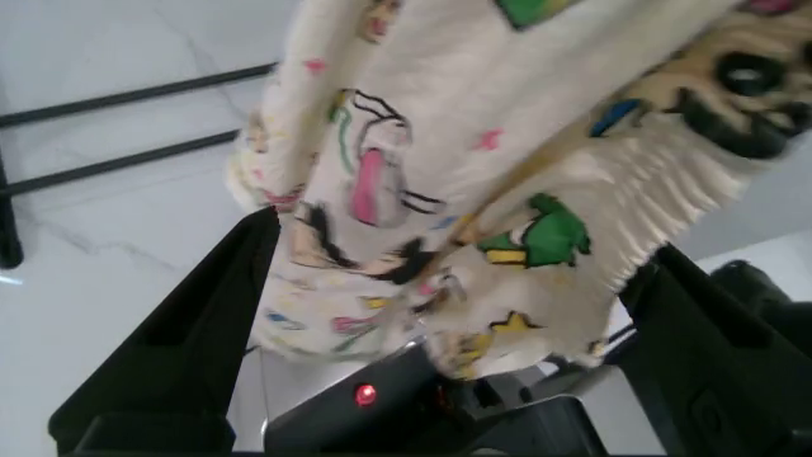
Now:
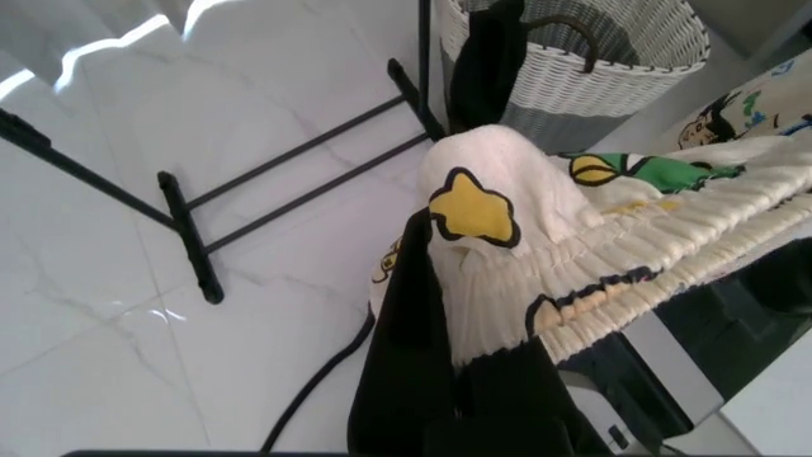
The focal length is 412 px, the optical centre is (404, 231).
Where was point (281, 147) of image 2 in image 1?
[160, 77]
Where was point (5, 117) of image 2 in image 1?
out of view
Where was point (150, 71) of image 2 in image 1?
out of view
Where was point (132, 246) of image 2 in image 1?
out of view
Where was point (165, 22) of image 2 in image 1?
out of view
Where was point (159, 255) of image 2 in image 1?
out of view
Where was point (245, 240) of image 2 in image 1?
[78, 187]
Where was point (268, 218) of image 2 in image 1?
[119, 165]
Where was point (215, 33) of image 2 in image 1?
out of view
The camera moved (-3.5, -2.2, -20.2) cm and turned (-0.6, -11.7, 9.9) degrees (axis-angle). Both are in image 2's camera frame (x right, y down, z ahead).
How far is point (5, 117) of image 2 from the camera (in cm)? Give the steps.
Match in image 1: out of view, so can't triangulate
Depth by eye ≈ 58.8 cm
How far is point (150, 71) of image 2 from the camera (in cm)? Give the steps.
Match in image 1: out of view, so can't triangulate
Depth by eye ≈ 123.5 cm
